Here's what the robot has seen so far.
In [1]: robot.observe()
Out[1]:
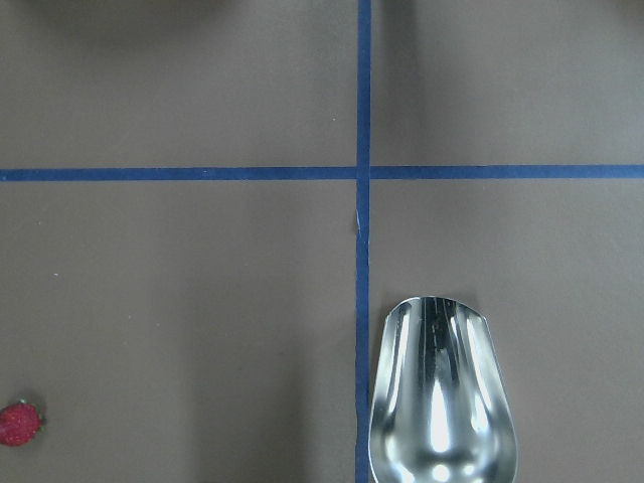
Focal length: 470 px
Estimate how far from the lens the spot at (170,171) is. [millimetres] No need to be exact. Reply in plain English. The spot at (170,171) lies at roughly 367 millimeters from the camera.
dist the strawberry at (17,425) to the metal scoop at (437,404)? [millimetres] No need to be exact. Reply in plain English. The strawberry at (17,425) and the metal scoop at (437,404) sit about 306 millimeters from each other.
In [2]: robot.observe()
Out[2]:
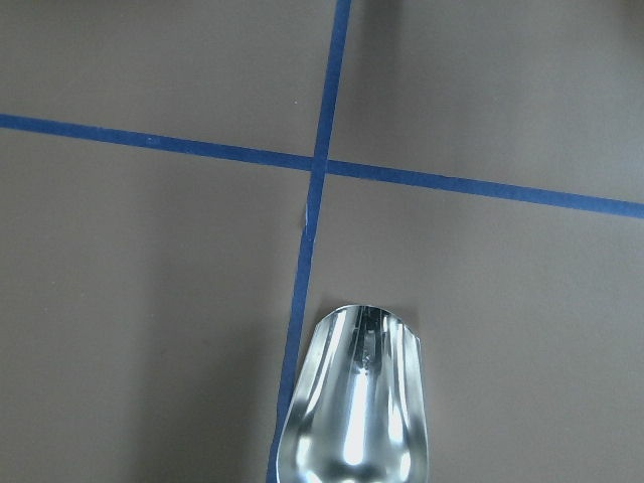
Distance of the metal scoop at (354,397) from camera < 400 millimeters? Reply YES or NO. YES
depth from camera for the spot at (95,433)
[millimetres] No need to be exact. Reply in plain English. The camera depth at the spot at (95,433) is 345 millimeters.
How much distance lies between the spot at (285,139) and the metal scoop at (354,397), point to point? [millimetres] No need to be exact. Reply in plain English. The vector from the spot at (285,139) to the metal scoop at (354,397) has a length of 186 millimeters.
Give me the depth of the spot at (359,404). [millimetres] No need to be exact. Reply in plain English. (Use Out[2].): The photo places the spot at (359,404) at a depth of 315 millimeters.
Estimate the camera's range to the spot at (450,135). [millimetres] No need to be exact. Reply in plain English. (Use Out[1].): The distance from the camera to the spot at (450,135) is 356 millimeters.
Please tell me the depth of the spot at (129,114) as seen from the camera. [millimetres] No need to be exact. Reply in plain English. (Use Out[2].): The depth of the spot at (129,114) is 335 millimeters.
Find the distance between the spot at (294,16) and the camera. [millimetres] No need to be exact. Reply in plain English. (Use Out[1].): The depth of the spot at (294,16) is 367 millimeters.
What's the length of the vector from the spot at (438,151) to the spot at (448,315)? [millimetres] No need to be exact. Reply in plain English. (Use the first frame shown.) The vector from the spot at (438,151) to the spot at (448,315) has a length of 124 millimeters.
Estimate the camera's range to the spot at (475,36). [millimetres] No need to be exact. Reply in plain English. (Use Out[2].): From the look of it, the spot at (475,36) is 325 millimeters from the camera.
